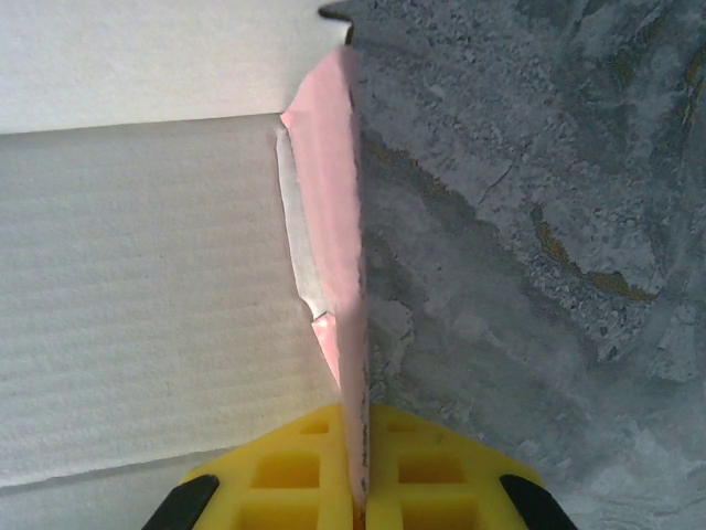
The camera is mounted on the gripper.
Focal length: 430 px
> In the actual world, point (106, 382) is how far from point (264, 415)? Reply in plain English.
Around 1.3 inches.
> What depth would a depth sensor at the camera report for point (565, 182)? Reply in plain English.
Roughly 3.7 inches.
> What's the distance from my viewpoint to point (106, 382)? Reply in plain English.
The depth is 3.4 inches.
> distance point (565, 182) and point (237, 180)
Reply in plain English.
2.7 inches or so.
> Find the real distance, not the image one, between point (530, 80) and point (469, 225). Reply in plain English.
Estimated: 1.3 inches.
